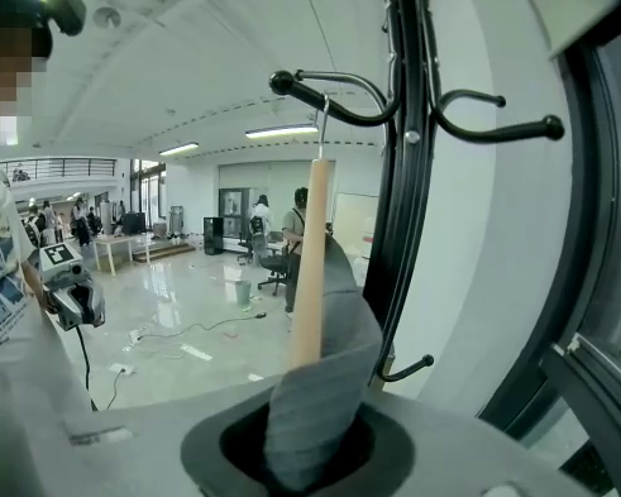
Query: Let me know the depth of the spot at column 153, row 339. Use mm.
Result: 1437 mm
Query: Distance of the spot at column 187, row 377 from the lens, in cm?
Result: 113.1 cm
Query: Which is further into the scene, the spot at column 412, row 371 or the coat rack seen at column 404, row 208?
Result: the spot at column 412, row 371
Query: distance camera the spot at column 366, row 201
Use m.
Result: 3.786 m
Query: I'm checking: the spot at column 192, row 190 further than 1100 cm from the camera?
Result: nope
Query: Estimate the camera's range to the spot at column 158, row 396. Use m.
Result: 0.888 m
